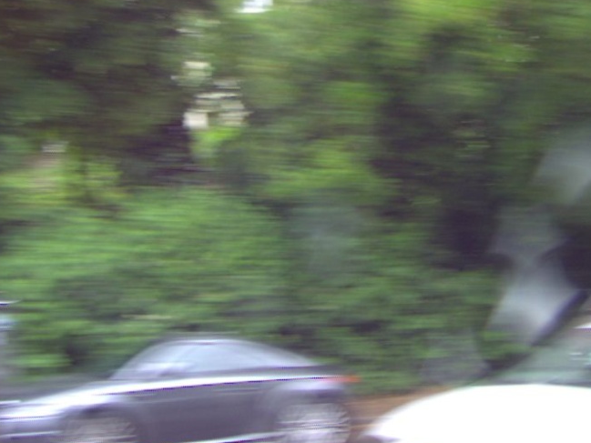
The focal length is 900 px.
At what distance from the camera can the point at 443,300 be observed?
14943mm

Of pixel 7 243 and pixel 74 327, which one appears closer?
pixel 74 327

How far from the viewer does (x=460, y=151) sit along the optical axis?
18.7 m

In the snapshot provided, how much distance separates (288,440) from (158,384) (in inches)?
72.2

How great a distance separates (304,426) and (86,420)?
2.42 metres

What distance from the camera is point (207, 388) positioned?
9256 mm

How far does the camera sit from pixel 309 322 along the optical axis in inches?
575

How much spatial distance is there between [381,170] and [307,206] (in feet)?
8.27

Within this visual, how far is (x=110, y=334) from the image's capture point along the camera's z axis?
501 inches

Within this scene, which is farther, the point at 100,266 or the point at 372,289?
the point at 372,289

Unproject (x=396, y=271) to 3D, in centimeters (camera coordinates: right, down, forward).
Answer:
(184, 90, 1653)

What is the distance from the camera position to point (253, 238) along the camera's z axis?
14.0 m

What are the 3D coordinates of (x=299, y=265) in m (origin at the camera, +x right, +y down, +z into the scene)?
(0.05, 0.71, 15.07)

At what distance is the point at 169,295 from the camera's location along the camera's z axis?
13101mm

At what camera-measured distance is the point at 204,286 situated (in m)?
13.4

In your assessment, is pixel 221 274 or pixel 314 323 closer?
pixel 221 274

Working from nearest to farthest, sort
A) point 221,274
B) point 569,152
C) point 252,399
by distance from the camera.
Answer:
point 252,399, point 221,274, point 569,152

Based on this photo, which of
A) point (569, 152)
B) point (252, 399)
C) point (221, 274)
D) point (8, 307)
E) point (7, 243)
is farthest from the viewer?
point (569, 152)

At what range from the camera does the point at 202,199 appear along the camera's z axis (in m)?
14.3

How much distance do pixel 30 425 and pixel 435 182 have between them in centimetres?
1118

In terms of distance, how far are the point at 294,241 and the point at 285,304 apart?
4.93ft

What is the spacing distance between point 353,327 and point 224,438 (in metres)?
4.76

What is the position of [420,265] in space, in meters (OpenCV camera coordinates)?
(2.08, 0.71, 15.13)
